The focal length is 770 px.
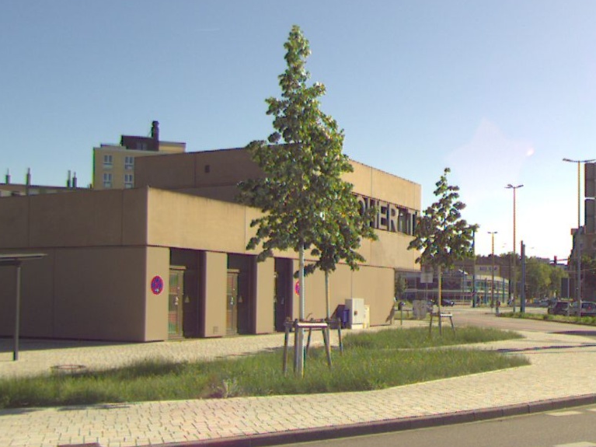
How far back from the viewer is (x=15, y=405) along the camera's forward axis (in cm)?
1068

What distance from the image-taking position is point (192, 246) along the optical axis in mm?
26351

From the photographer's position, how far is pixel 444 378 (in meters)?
12.5

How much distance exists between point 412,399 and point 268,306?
19.9m

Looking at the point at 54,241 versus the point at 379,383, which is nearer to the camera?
the point at 379,383

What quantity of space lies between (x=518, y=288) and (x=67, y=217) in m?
56.7

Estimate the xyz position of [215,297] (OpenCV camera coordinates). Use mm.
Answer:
(-2772, 2462, 26701)

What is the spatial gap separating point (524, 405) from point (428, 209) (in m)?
16.1

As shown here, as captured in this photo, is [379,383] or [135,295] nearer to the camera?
[379,383]

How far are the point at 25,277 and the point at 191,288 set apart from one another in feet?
17.7

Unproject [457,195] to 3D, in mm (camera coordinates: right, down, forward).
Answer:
(5607, -936, 26448)

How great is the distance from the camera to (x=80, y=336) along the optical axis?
24.3 m

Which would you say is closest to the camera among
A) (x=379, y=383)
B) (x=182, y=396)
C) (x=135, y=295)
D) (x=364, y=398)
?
(x=364, y=398)

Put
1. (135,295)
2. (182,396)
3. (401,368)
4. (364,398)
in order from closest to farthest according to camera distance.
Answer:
(364,398)
(182,396)
(401,368)
(135,295)

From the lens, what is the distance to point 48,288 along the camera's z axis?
25.7 metres

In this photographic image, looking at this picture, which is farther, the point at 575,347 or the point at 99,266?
the point at 99,266

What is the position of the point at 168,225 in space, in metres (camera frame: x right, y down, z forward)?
(-4.03, 0.07, 24.89)

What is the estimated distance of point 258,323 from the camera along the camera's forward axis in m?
28.8

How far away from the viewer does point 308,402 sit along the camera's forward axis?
32.7ft

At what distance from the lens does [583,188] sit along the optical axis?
25549 millimetres

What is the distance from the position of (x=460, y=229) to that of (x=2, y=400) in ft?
58.5

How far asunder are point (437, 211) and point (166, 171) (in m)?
14.0

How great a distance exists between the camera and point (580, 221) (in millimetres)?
25539
